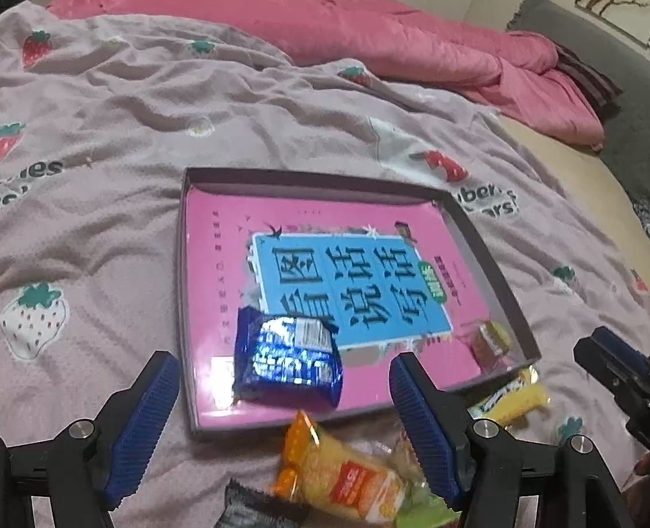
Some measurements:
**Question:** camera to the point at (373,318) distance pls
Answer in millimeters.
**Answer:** I'd estimate 288 millimeters.

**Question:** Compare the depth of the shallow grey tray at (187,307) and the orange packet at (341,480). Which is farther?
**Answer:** It's the shallow grey tray.

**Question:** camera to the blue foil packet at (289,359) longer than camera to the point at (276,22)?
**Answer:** no

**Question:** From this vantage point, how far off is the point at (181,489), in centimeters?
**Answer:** About 16.2 centimeters from the camera.

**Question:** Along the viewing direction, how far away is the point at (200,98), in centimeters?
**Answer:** The point at (200,98) sits about 40.0 centimeters away.

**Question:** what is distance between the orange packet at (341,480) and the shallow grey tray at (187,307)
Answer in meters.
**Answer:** Close to 0.151 meters.

